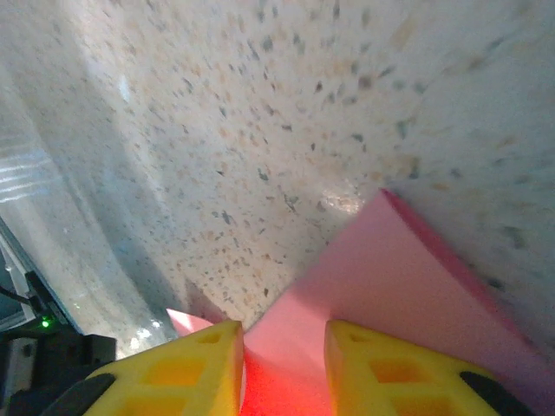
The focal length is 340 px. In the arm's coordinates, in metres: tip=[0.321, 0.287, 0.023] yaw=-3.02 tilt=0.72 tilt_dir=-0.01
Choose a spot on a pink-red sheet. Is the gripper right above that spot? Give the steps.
Pink-red sheet: pixel (390, 277)
Where the gripper would land: (309, 315)
Error right in the image ≈ 0.023 m
Error up in the image ≈ 0.023 m
Image right, in the arm's axes = (cos(yaw), sin(yaw)) = (cos(-3.02), sin(-3.02)) = (-0.993, -0.121)
Image up, in the arm's axes = (-sin(yaw), cos(yaw)) = (0.121, -0.993)
Move = error right × image right + error up × image up = 0.023 × (-0.993, -0.121) + 0.023 × (0.121, -0.993) = (-0.020, -0.026) m
New position = tip + move = (0.321, 0.287) + (-0.020, -0.026) = (0.301, 0.261) m
Length of the move = √((-0.020)² + (-0.026)²) = 0.033 m
Lined up (within 0.02 m)? 0.033 ≥ 0.02, so no
